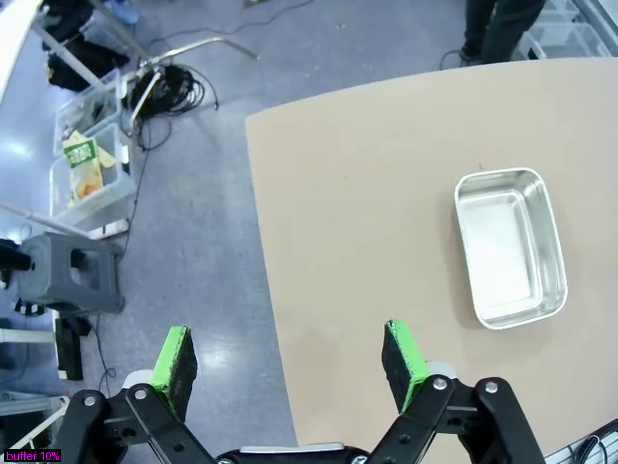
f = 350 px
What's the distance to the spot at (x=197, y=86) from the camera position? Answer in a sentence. From the lens, the spot at (x=197, y=86) is about 1.652 m away.
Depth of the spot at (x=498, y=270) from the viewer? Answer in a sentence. The distance from the camera to the spot at (x=498, y=270) is 0.408 m.
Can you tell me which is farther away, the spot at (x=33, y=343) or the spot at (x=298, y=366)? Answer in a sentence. Between the spot at (x=33, y=343) and the spot at (x=298, y=366), the greater distance from the camera belongs to the spot at (x=33, y=343).
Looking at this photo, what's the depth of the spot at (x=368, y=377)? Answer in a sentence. The camera sees the spot at (x=368, y=377) at a depth of 0.418 m.
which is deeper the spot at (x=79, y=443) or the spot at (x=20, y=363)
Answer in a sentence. Between the spot at (x=20, y=363) and the spot at (x=79, y=443), the one that lies farther from the camera is the spot at (x=20, y=363).
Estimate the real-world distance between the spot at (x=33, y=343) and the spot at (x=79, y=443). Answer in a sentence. Measured point to point, the spot at (x=33, y=343) and the spot at (x=79, y=443) are 2.439 m apart.
